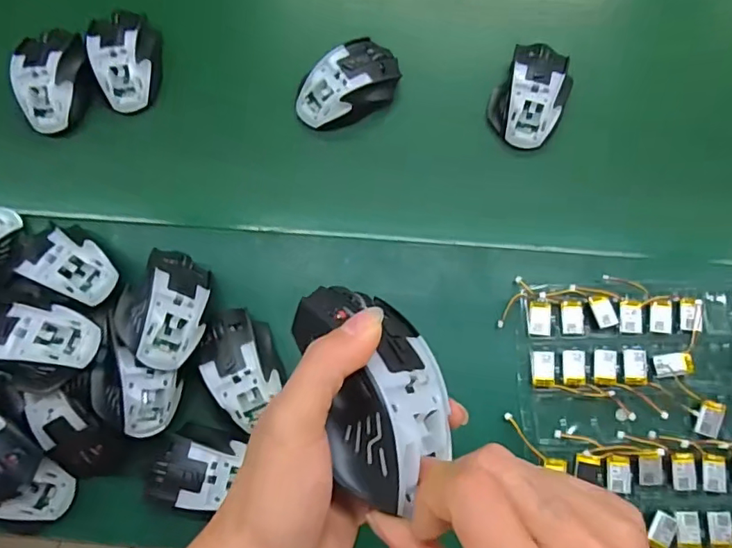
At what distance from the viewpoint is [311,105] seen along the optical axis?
57.1cm

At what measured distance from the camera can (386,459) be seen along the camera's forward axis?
226mm

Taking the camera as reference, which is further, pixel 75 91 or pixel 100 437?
pixel 75 91

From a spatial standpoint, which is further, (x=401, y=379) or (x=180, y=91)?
(x=180, y=91)

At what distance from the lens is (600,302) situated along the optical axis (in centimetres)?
50.4

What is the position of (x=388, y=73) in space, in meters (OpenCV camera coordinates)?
(0.024, -0.214, 0.571)

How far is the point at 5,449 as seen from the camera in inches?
17.73

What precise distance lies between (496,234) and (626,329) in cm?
36.2

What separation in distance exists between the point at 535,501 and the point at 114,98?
57.7 cm

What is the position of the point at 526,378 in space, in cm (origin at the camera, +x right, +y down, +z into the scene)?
(15.2, 9.9, 49.8)

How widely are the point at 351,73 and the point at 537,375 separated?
1.158ft

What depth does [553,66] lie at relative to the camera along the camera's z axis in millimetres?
557

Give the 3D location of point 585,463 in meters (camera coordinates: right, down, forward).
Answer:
(0.196, 0.170, 0.472)

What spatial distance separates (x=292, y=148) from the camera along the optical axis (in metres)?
0.782

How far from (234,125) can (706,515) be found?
68.7 cm

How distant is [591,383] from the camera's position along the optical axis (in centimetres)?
49.0

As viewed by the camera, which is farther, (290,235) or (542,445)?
(290,235)

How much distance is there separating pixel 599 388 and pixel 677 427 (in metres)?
0.077

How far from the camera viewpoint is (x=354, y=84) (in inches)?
21.67

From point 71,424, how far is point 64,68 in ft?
1.191

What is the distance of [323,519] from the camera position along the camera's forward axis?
21.8cm

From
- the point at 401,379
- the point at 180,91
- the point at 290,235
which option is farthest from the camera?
the point at 180,91

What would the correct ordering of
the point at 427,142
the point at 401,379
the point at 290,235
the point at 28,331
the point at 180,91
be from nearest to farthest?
the point at 401,379 < the point at 28,331 < the point at 290,235 < the point at 180,91 < the point at 427,142
